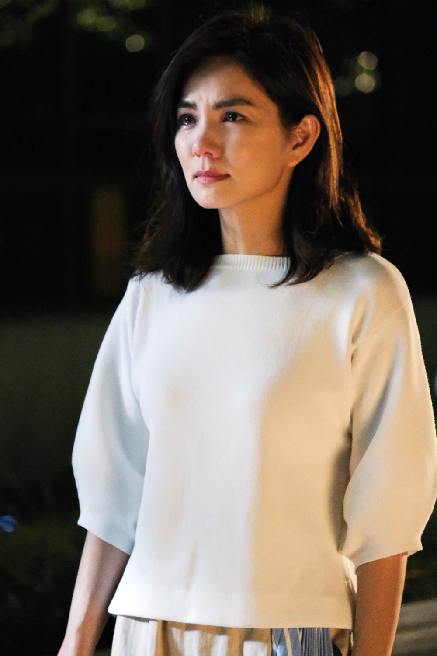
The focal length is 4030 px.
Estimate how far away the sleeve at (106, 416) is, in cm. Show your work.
Endpoints: (131, 280), (101, 539)
True size ≈ 32.0 cm
Apparent size = √((131 - 101)² + (539 - 280)²) = 261 px
Distance from the camera = focal length × true size / apparent size = 4030 × 32.0 / 261 = 494.1 cm
